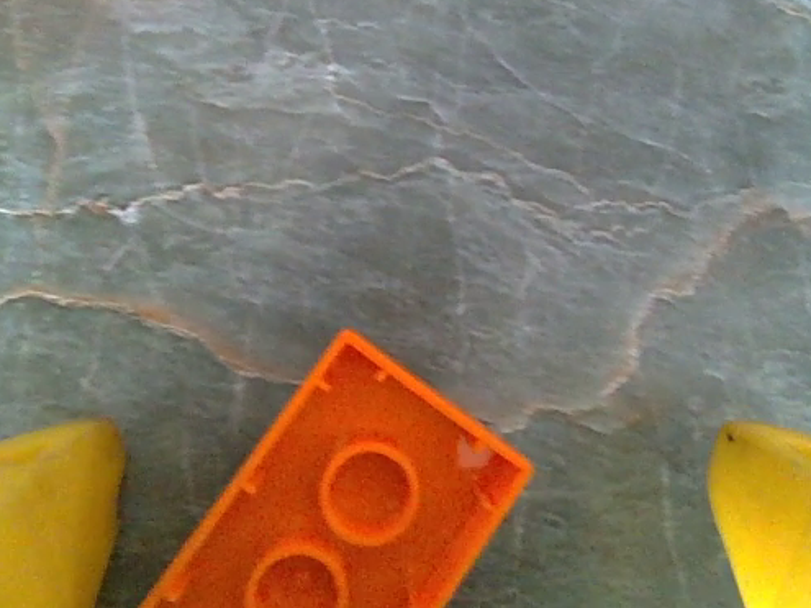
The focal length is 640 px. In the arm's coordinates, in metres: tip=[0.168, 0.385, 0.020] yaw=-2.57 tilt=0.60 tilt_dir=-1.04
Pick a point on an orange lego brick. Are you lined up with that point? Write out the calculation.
Orange lego brick: pixel (374, 489)
Going straight down, the gripper lands at: (418, 453)
Error right in the image ≈ -0.007 m
Error up in the image ≈ -0.003 m
Image right, in the arm's axes = (cos(yaw), sin(yaw)) = (cos(-2.57), sin(-2.57)) = (-0.841, -0.541)
Image up, in the arm's axes = (-sin(yaw), cos(yaw)) = (0.541, -0.841)
Move = error right × image right + error up × image up = -0.007 × (-0.841, -0.541) + (-0.003) × (0.541, -0.841) = (0.004, 0.006) m
New position = tip + move = (0.168, 0.385) + (0.004, 0.006) = (0.172, 0.391) m
Length of the move = √(0.004² + 0.006²) = 0.007 m
Lined up (within 0.02 m)? 0.007 < 0.02, so yes
